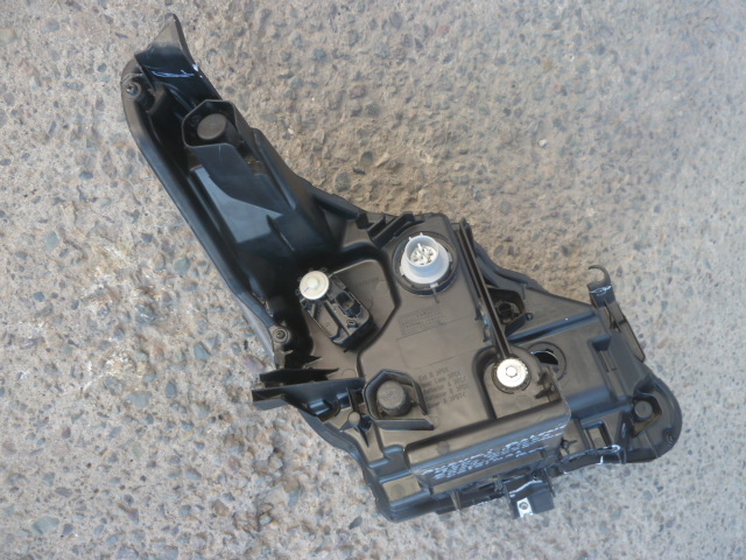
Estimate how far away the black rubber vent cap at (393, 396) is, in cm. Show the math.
Endpoints: (392, 380), (392, 417)
Physical size ≈ 3.9 cm
Apparent size = 417 - 380 = 37 px
Focal length ≈ 540 px
Depth = focal length × physical size / apparent size = 540 × 3.9 / 37 = 56.9 cm
